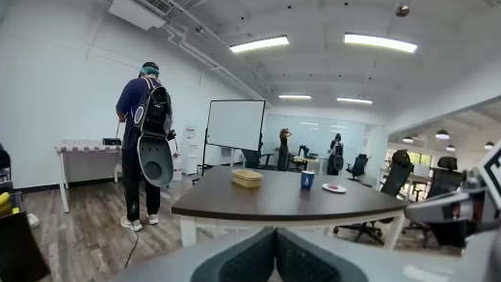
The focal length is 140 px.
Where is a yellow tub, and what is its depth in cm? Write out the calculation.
Pixel: (247, 179)
Endpoints: (232, 179), (260, 179)
Apparent size = 260 - 232 = 28 px
True size ≈ 15.7 cm
Depth = focal length * true size / apparent size = 140 * 15.7 / 28 = 78.5 cm
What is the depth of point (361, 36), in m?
1.705
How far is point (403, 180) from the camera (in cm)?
120.4
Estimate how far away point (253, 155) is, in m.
3.103
